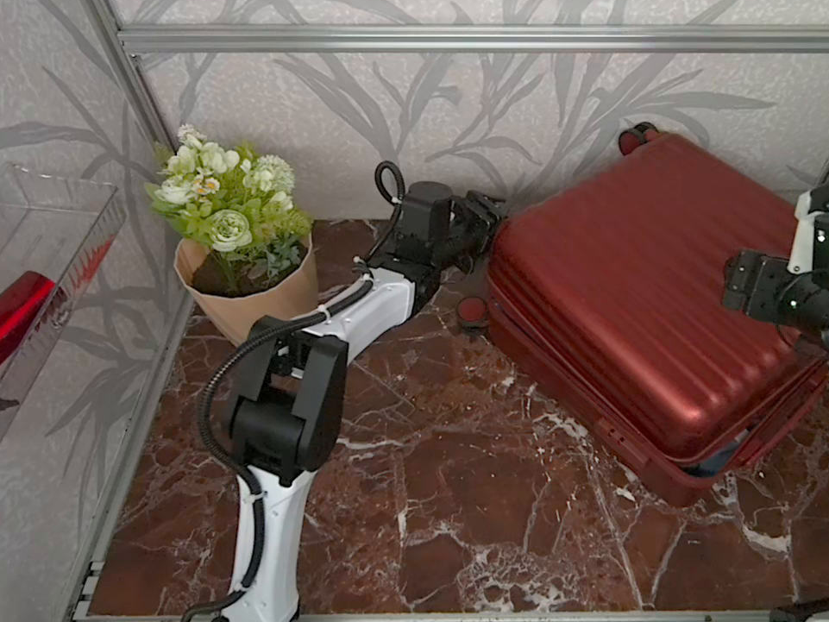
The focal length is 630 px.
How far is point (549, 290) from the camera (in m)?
0.865
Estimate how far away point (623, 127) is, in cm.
111.6
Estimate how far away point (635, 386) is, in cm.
78.7
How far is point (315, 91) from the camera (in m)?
1.052
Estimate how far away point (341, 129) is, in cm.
111.6
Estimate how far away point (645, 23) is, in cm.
96.9
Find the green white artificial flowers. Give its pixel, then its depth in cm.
(240, 204), 86.6 cm
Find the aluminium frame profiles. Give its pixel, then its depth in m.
(217, 38), 0.957 m
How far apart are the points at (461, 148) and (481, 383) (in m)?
0.425
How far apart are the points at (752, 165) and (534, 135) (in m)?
0.420
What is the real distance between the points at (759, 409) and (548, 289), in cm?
32.1
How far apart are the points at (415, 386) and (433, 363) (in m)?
0.050
